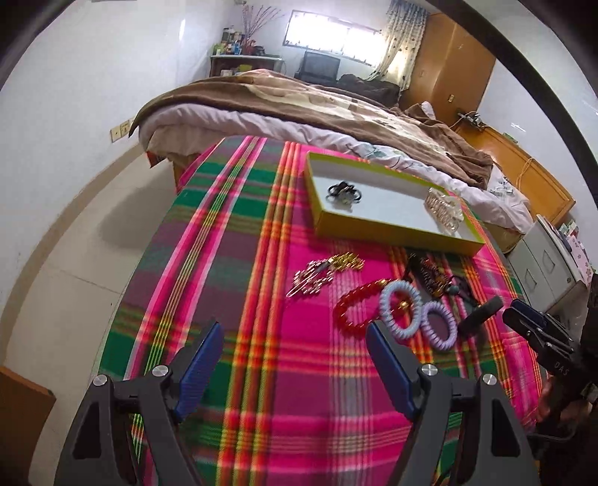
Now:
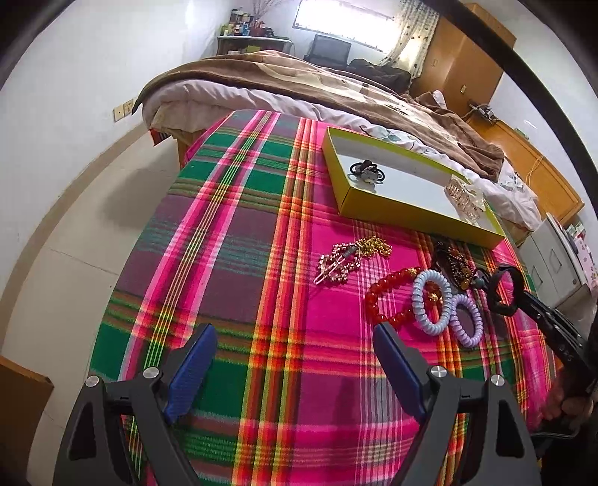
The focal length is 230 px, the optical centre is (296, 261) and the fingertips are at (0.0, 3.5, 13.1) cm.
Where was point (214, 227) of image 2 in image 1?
[205, 249]
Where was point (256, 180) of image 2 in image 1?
[242, 206]
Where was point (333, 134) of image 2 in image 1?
[313, 159]
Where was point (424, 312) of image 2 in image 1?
[391, 319]
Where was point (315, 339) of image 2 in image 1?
[289, 343]
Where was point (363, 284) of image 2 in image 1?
[334, 295]
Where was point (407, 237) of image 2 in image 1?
[381, 251]
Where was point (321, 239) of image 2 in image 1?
[297, 256]
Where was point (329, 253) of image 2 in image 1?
[304, 269]
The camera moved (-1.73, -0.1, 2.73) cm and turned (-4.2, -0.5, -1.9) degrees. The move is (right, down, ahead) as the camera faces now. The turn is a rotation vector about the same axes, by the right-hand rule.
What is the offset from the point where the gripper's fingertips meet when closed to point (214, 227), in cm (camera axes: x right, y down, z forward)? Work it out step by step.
In image 1: (205, 249)
Lens distortion: small
Without the rotation = (205, 249) rotated by (4.2, 0.5, 1.9) degrees = (207, 229)
Parallax in x = 207 − 214 = -7 px, too small to triangulate
Depth by eye ≈ 17.3 cm
Right of the camera ≈ -6.5 cm
Down from the camera ≈ -2.7 cm
From the fingertips = (right, down, depth) − fingertips = (-6.5, -2.7, 17.3) − (0.0, 3.5, 13.1) = (-6.5, -6.2, 4.2) cm
Between the fingers? no
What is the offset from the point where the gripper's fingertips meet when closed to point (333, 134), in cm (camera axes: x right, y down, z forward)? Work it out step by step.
In image 1: (313, 159)
Lens distortion: too large to triangulate
Depth by eye ≈ 28.0 cm
Right of the camera ≈ 5.1 cm
Down from the camera ≈ -17.5 cm
From the fingertips = (right, down, depth) − fingertips = (5.1, -17.5, 28.0) − (0.0, 3.5, 13.1) = (5.1, -21.0, 14.9) cm
Between the fingers? no
